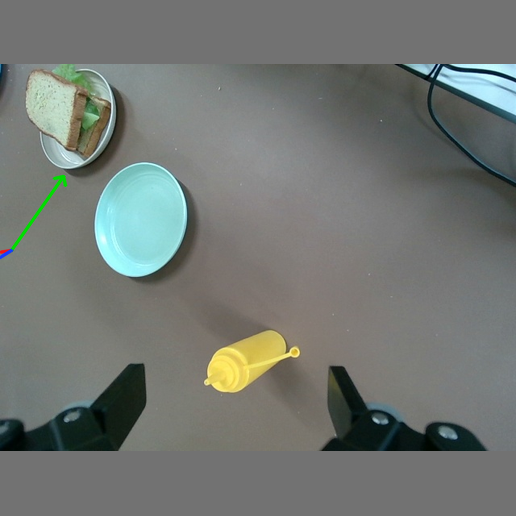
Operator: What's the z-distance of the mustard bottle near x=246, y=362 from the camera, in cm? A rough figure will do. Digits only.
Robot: 33
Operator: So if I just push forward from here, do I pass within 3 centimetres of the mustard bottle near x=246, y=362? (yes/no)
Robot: no
